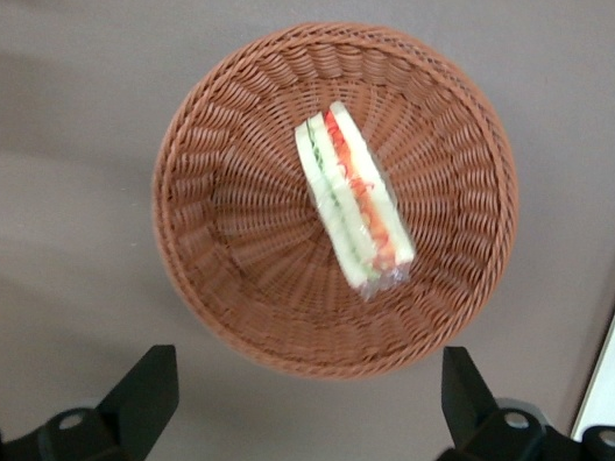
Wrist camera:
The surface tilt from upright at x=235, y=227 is 85 deg.
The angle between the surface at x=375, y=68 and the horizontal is 61 deg.
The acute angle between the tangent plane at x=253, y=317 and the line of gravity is 32 deg.
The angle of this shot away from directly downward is 15 deg.
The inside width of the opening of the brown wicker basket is 273 millimetres.
